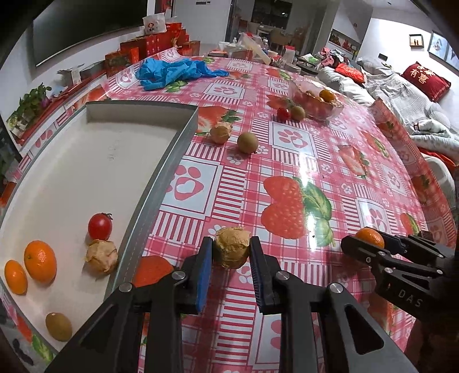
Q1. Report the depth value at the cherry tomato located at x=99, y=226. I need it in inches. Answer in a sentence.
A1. The estimated depth of the cherry tomato located at x=99, y=226 from the camera is 4.4 in.

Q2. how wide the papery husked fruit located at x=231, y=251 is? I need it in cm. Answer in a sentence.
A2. The real-world width of the papery husked fruit located at x=231, y=251 is close to 2.1 cm.

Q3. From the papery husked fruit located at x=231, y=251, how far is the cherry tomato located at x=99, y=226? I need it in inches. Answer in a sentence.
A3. From the papery husked fruit located at x=231, y=251 to the cherry tomato located at x=99, y=226 it is 4.1 in.

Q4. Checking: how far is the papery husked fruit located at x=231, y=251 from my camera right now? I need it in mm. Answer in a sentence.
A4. The distance between the lens and the papery husked fruit located at x=231, y=251 is 107 mm.

